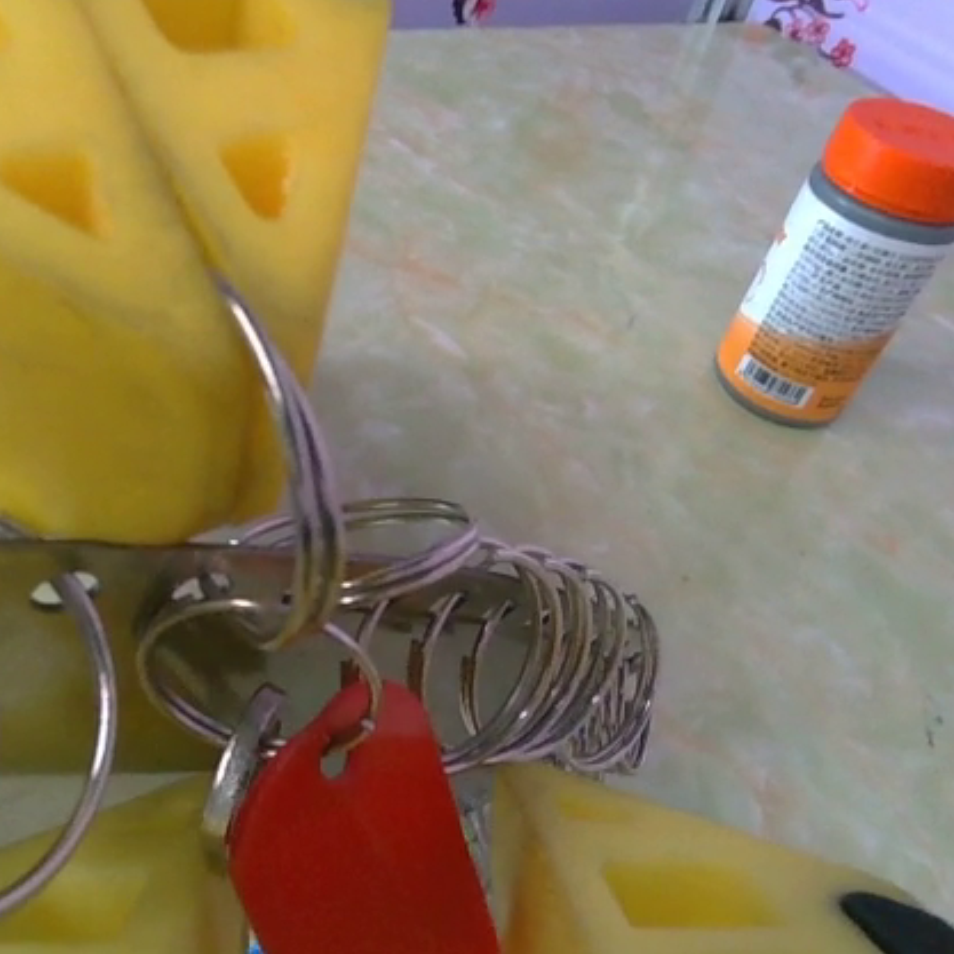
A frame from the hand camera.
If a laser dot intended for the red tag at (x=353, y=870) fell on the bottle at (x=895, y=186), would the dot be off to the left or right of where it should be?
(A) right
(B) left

A

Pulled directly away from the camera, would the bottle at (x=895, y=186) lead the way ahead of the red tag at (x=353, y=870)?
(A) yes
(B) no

A

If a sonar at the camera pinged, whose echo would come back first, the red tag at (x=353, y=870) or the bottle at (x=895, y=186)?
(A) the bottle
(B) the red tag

B

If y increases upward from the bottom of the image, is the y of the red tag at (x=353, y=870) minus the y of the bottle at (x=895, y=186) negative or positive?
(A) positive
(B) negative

B

